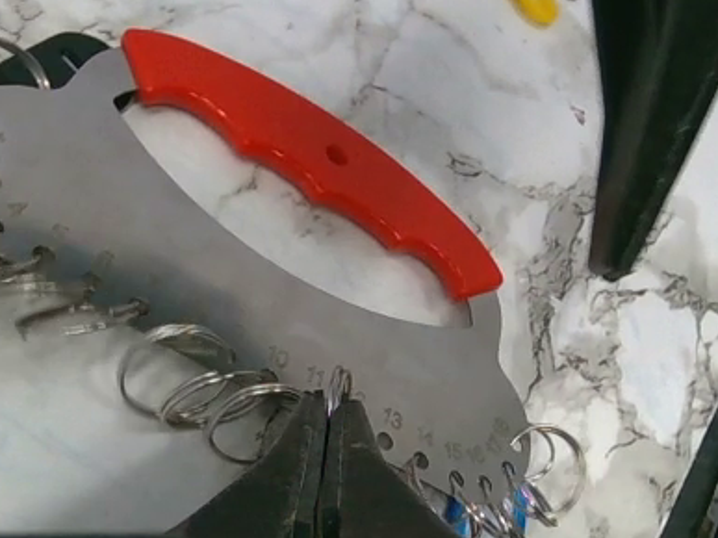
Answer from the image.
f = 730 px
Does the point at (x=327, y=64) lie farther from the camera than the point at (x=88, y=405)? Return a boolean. True
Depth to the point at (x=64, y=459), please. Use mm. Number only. 140
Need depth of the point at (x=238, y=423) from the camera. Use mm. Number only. 161
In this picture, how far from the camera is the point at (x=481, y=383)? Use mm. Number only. 190
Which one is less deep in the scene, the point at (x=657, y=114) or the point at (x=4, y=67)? point at (x=657, y=114)
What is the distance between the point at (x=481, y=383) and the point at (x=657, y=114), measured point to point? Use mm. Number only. 101
